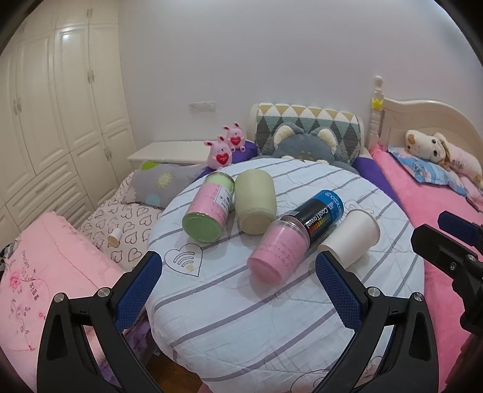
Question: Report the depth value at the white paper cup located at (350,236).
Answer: 221 millimeters, roughly.

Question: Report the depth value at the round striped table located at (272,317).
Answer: 193 millimeters, roughly.

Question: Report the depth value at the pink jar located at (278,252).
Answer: 217 millimeters, roughly.

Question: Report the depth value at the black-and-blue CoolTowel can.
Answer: 262 millimeters, roughly.

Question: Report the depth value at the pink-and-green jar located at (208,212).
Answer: 278 millimeters, roughly.

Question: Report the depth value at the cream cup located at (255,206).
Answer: 293 millimeters, roughly.

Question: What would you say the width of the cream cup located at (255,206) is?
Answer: My estimate is 72 millimeters.

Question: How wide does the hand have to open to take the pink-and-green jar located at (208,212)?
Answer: I'd estimate 64 millimeters.

